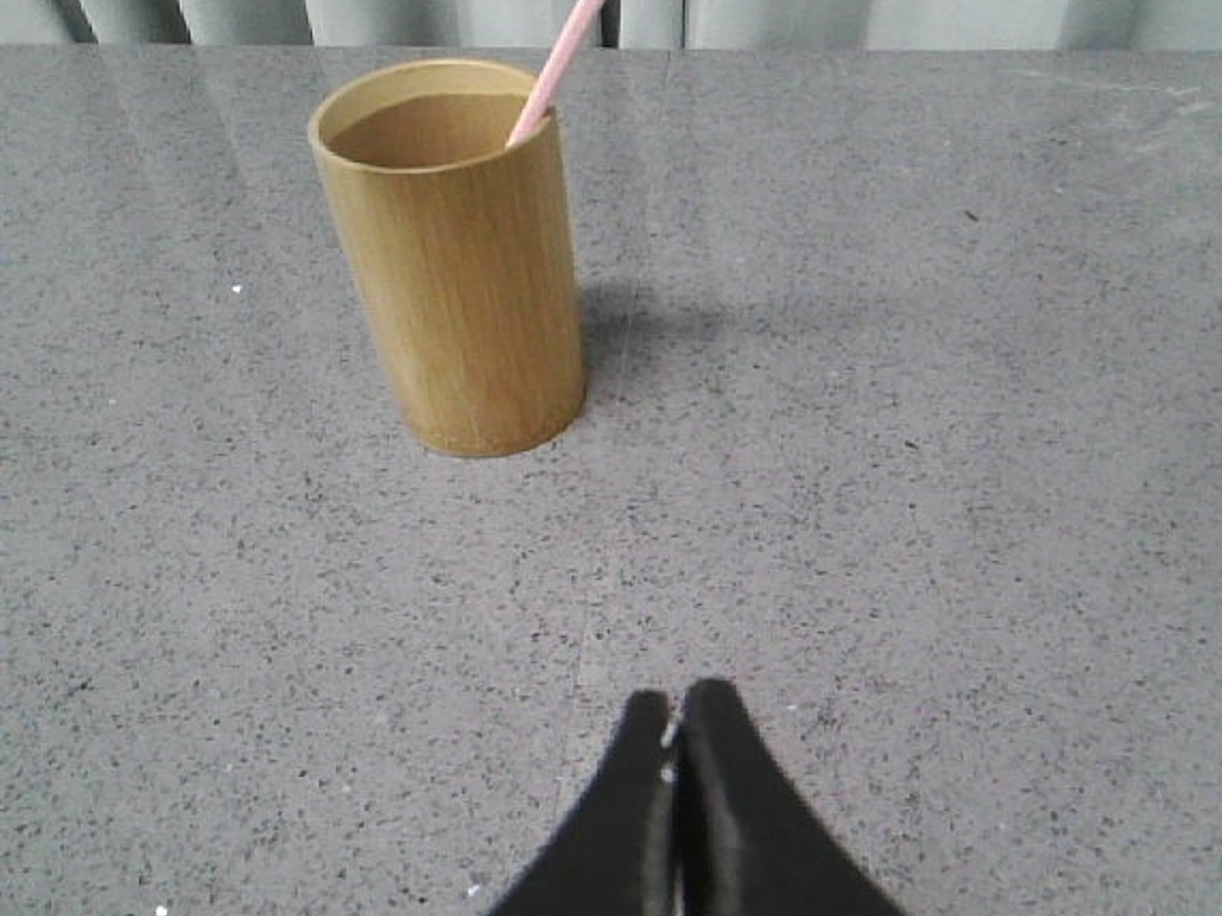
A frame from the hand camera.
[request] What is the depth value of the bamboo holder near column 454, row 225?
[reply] 34.4 cm.
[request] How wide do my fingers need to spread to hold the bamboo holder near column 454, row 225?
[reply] 7.8 cm.
